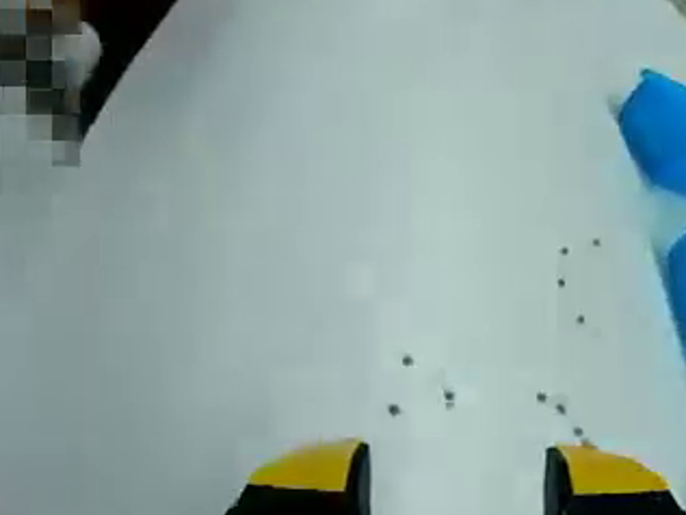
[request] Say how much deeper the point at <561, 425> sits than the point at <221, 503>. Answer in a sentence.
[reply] The depth of the point at <561, 425> minus the depth of the point at <221, 503> comes out to 3.8 cm.
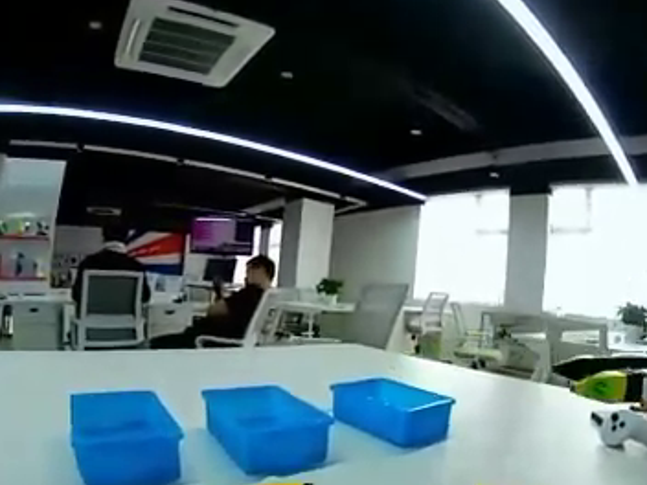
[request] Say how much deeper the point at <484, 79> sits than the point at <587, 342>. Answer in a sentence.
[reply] The depth of the point at <484, 79> minus the depth of the point at <587, 342> comes out to 102.9 cm.
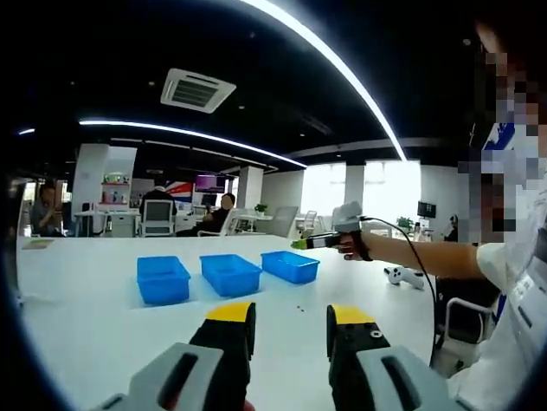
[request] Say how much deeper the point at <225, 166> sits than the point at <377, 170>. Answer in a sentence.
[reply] The depth of the point at <225, 166> minus the depth of the point at <377, 170> comes out to 176.8 cm.
